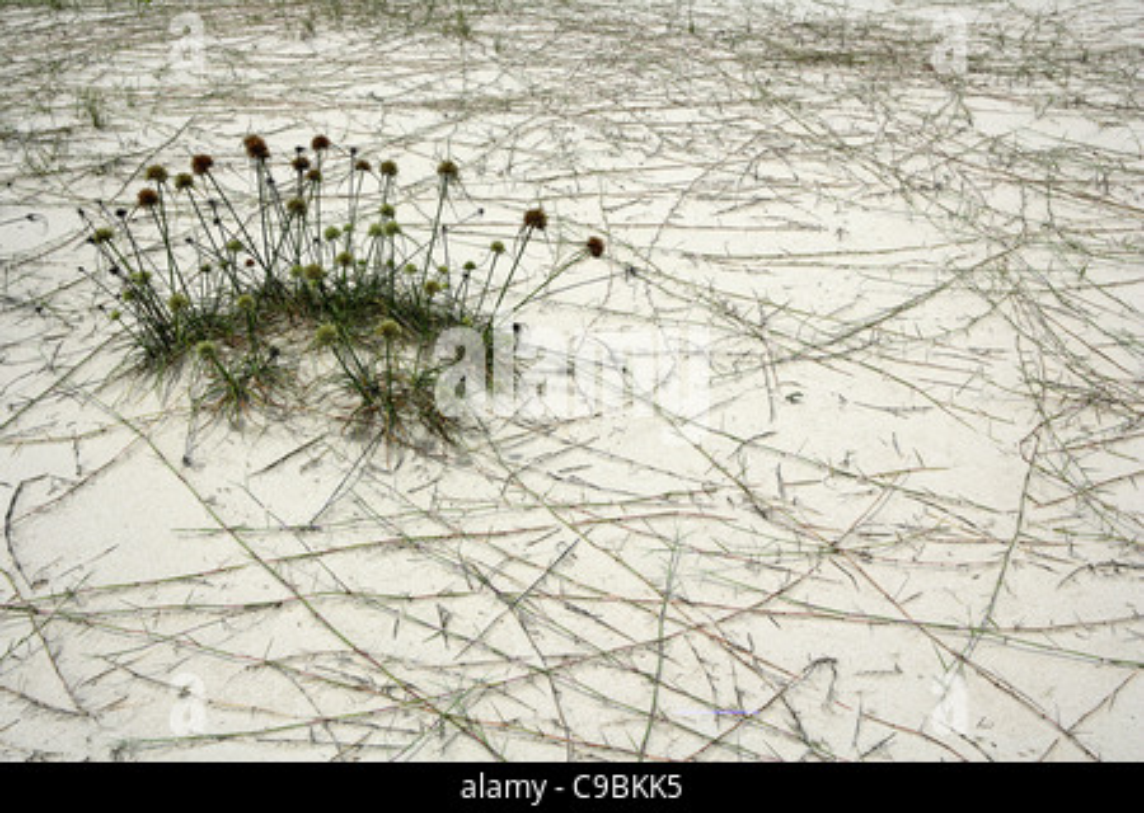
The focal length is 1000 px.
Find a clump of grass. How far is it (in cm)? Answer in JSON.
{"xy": [306, 278], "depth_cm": 130.8}
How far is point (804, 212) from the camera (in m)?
1.744
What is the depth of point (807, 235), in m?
1.677
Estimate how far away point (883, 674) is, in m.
1.026
